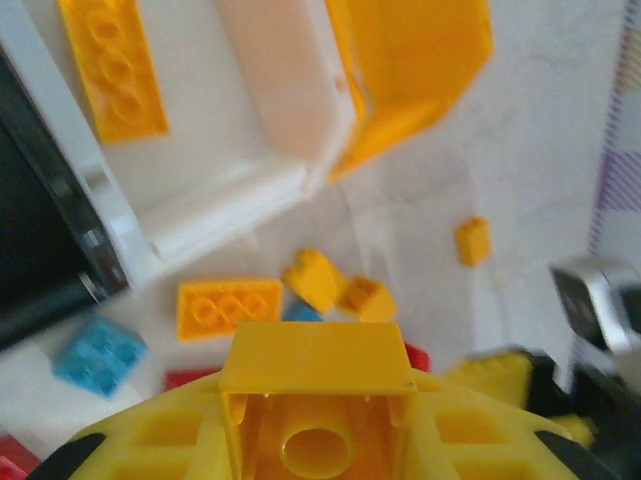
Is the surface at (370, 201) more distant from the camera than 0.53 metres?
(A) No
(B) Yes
(A)
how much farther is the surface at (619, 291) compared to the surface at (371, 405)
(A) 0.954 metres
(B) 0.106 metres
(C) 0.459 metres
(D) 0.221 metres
(B)
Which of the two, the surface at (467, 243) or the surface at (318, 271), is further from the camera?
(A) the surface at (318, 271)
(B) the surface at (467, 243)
(B)
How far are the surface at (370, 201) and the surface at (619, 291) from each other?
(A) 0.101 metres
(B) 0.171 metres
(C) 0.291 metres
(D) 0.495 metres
(B)
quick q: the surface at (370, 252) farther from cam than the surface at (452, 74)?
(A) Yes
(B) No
(A)
